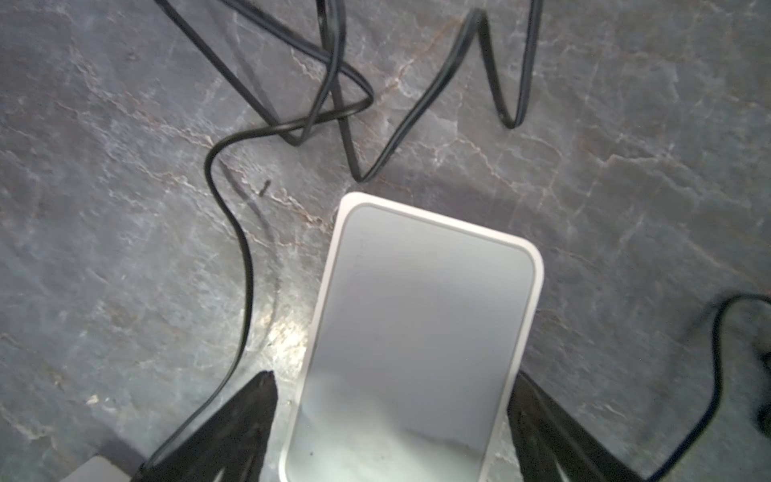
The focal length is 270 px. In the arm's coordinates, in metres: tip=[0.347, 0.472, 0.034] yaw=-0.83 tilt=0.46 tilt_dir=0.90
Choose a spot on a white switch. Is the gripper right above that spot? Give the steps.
White switch: pixel (417, 333)
Where the gripper would land: (386, 386)
Error right in the image ≈ 0.010 m
Error up in the image ≈ 0.019 m
Image right, in the arm's axes = (cos(yaw), sin(yaw)) = (cos(-0.83), sin(-0.83)) = (0.675, -0.738)
Image up, in the arm's axes = (-sin(yaw), cos(yaw)) = (0.738, 0.675)
Move = error right × image right + error up × image up = 0.010 × (0.675, -0.738) + 0.019 × (0.738, 0.675) = (0.021, 0.005) m
Target = tip + move = (0.347, 0.472) + (0.021, 0.005) = (0.368, 0.477) m
Distance to move = √(0.021² + 0.005²) = 0.022 m
Lined up (within 0.02 m)? 0.022 ≥ 0.02, so no
